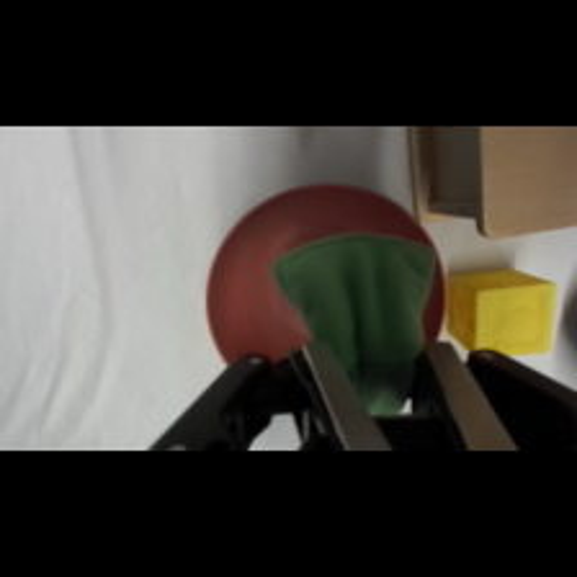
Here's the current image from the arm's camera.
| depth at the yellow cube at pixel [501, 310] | 23.4 cm. |
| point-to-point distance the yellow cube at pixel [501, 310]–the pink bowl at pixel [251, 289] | 19.6 cm. |
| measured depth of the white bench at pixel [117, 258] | 28.2 cm. |
